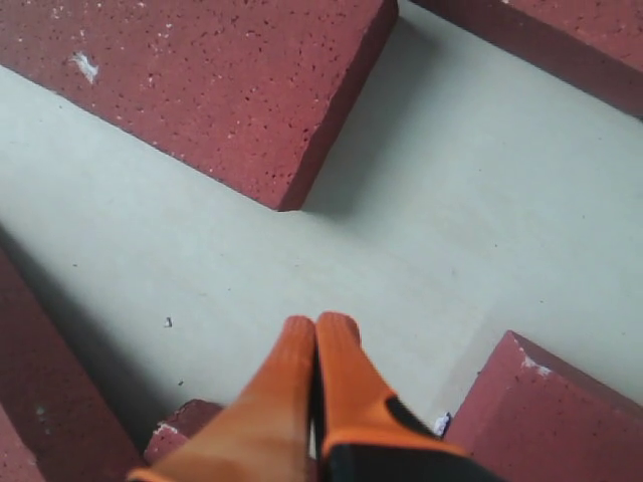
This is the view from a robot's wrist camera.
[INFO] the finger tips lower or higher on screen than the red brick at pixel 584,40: lower
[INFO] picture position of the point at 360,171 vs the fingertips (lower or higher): higher
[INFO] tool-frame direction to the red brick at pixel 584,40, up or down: up
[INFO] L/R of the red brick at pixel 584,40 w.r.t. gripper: right
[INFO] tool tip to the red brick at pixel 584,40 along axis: 4.4 in
